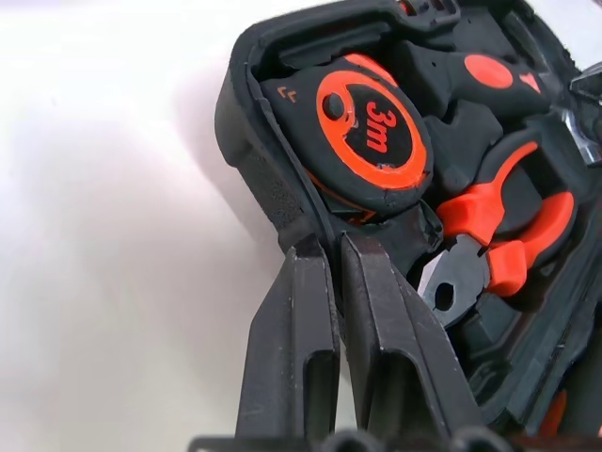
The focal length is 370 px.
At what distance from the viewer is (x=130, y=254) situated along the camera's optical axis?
119 mm

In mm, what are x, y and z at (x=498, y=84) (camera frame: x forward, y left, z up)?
(141, -76, 55)

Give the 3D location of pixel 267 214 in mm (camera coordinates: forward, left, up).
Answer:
(99, 9, 3)

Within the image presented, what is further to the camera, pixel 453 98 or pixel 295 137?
pixel 453 98

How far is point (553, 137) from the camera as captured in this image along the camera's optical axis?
5.75 inches

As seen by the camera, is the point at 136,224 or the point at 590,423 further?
the point at 136,224

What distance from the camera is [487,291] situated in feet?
0.372

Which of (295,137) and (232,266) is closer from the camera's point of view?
(295,137)

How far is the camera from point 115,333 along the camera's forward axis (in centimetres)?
10.8

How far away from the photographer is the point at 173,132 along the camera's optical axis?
14.0cm

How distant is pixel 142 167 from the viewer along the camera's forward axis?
13.2 cm

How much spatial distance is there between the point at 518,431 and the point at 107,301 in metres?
0.119

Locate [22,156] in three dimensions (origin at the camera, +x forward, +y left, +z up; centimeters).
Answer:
(12.2, 9.2, 2.3)

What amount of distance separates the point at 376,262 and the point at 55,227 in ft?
0.333

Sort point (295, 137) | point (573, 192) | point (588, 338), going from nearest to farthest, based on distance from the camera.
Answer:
point (295, 137) → point (588, 338) → point (573, 192)

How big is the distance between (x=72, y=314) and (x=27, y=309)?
1.1 cm

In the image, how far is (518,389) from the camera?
99mm

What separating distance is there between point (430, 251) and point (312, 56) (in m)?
0.067

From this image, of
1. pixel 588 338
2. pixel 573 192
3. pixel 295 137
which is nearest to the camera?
pixel 295 137

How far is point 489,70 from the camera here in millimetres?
142

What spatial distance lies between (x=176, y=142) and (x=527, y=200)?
132 millimetres

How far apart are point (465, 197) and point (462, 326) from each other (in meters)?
0.041

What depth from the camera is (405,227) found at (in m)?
0.108
